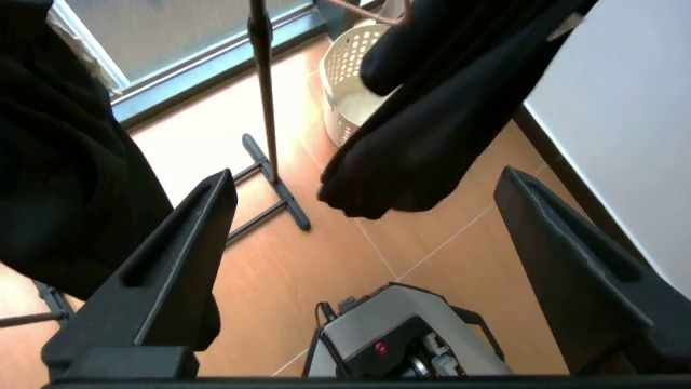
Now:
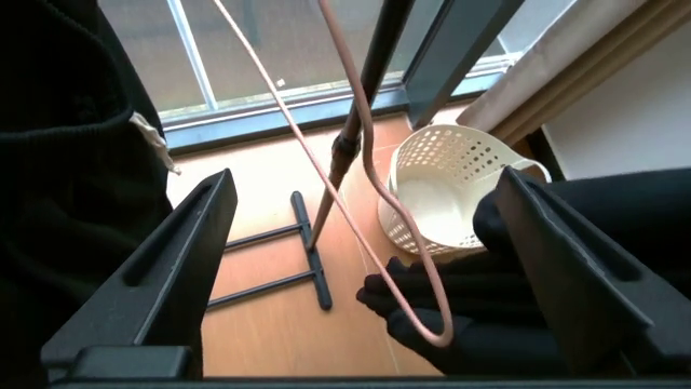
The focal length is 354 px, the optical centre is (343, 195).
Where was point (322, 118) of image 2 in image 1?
[246, 59]
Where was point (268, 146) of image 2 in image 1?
[204, 100]
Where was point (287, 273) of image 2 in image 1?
[261, 209]
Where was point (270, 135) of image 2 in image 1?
[202, 89]
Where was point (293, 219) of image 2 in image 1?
[251, 160]
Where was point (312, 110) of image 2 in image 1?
[235, 53]
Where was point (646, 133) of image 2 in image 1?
out of view
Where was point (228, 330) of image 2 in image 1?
[224, 273]
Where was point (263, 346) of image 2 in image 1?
[260, 277]
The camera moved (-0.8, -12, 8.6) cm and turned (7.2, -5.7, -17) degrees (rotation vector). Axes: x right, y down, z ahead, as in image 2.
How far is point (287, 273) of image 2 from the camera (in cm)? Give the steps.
Same point in image 1: (261, 209)
Lens distortion: small
With the camera's turn undone = (261, 209) rotated by (-7.2, 5.7, 17) degrees = (289, 233)
Shift in y = 233 - 273 = -40 px
Pixels from centre = 233 - 195 = 38 px
Depth = (focal length * move down - pixels from centre * move ahead) / shift = (354 * (-12) - 38 * 8.6) / (-40) = (-4248 - 326.8) / (-40) = -4574.8 / (-40) = 114.4 cm
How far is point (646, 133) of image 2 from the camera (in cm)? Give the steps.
Same point in image 1: out of view, so can't triangulate
Depth ≈ 103.4 cm
